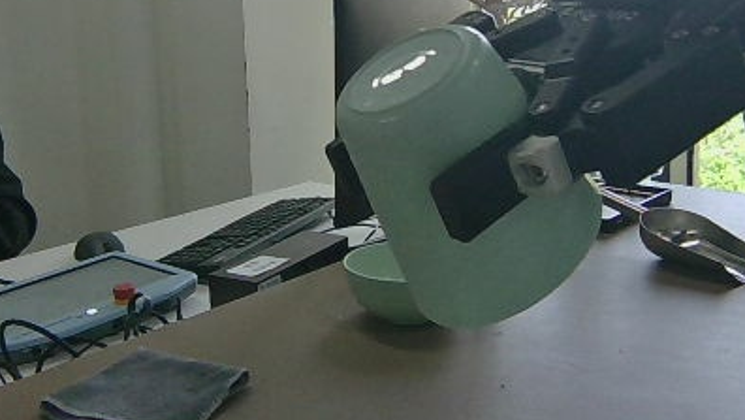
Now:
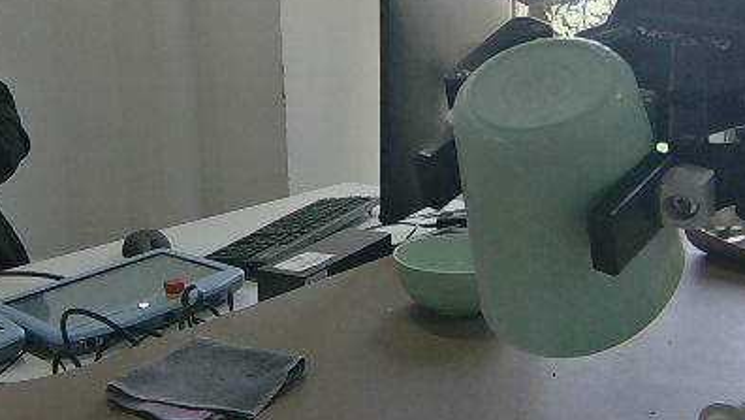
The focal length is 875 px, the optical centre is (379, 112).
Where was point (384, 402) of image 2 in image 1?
[328, 416]
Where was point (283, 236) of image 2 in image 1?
[239, 238]
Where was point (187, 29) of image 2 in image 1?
[148, 25]
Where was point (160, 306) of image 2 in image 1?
[109, 312]
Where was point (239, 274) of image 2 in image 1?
[192, 278]
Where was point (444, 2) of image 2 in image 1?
[397, 1]
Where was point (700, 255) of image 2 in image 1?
[655, 259]
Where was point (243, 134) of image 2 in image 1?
[205, 133]
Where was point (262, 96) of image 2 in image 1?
[225, 95]
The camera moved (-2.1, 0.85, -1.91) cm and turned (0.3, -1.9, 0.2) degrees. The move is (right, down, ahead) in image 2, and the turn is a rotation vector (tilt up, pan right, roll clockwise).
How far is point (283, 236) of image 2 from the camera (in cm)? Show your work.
Same point in image 1: (239, 238)
Lens distortion: small
Without the rotation = (239, 238) rotated by (-0.3, 1.9, -0.2) degrees = (269, 243)
Disparity in x = 269 - 283 = -14 px
Pixels from centre = 269 - 379 = -110 px
Depth = (focal length * move right - pixels from centre * move ahead) / disparity = (875 * (-2.1) - (-110) * (-1.91)) / (-14) = (-1837.5 - 210.1) / (-14) = -2047.6 / (-14) = 146.3 cm
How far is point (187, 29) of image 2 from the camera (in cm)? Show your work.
Same point in image 1: (148, 25)
Lens distortion: small
Without the rotation = (148, 25) rotated by (-0.3, 1.9, -0.2) degrees = (179, 31)
Disparity in x = 179 - 187 = -8 px, too small to triangulate
Estimated depth: about 269.5 cm
